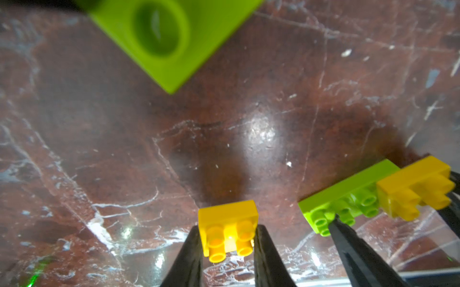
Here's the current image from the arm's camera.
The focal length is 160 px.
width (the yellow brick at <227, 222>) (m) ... 0.030
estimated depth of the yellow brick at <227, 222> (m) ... 0.084
